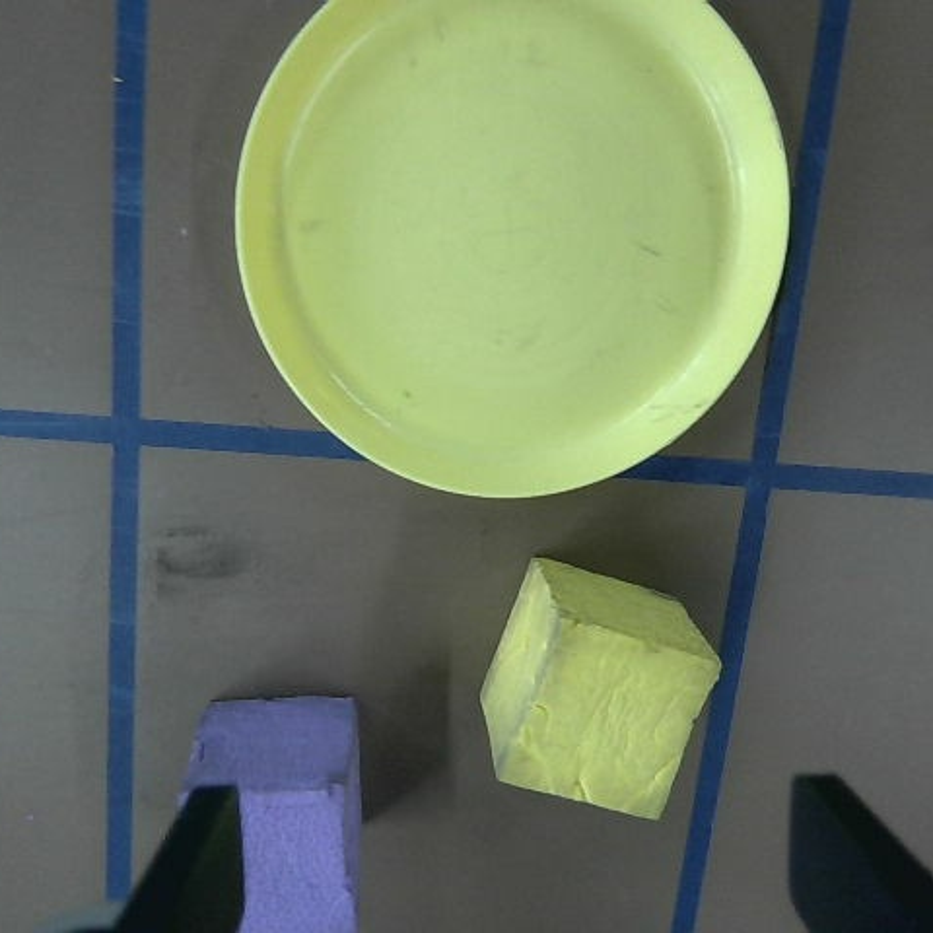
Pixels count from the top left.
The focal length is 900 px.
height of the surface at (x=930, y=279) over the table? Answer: Approximately 0.0 inches.
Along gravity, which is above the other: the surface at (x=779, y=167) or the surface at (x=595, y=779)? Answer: The surface at (x=595, y=779).
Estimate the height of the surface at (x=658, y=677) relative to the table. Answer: Approximately 2.3 inches.
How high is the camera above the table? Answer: Approximately 12.8 inches.
